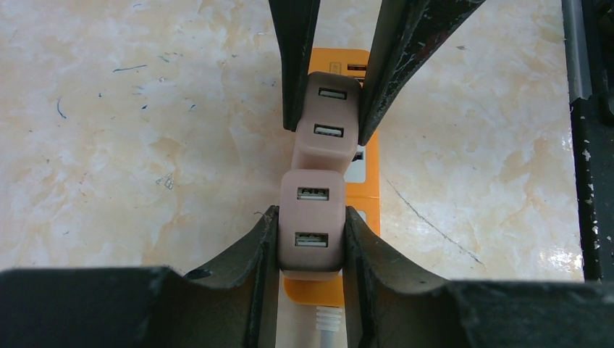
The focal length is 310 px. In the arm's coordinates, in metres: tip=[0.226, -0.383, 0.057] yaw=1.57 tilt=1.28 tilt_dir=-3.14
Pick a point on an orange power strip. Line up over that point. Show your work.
Orange power strip: at (337, 61)
Where the gripper would land: (312, 214)
Error right in the picture ≈ 0.016 m
Error up in the picture ≈ 0.107 m
Picture right, in the arm's axes = (cos(yaw), sin(yaw)) = (cos(1.57), sin(1.57)) = (0.001, 1.000)
Picture up, in the arm's axes = (-sin(yaw), cos(yaw)) = (-1.000, 0.001)
Move = error right × picture right + error up × picture up = 0.016 × (0.001, 1.000) + 0.107 × (-1.000, 0.001) = (-0.107, 0.016) m
Goal = tip + move = (0.226, -0.383) + (-0.107, 0.016) = (0.119, -0.367) m
Distance to move = √((-0.107)² + 0.016²) = 0.108 m
Lined up to begin with (within 0.02 m)? 0.108 ≥ 0.02, so no
